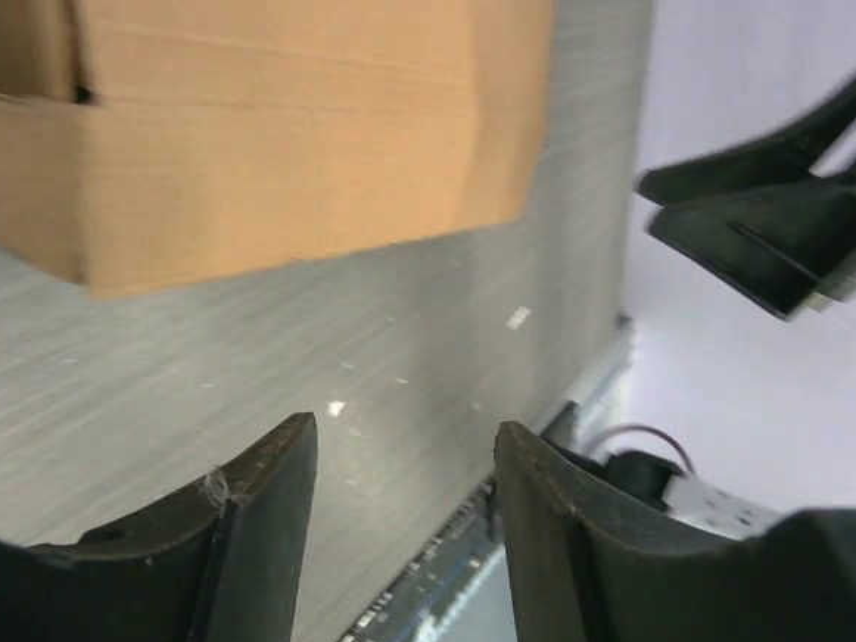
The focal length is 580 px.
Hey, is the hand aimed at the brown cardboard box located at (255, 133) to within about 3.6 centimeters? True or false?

false

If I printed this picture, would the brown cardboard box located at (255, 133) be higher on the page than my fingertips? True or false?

true

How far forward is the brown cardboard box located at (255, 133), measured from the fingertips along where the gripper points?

~8.9 centimeters

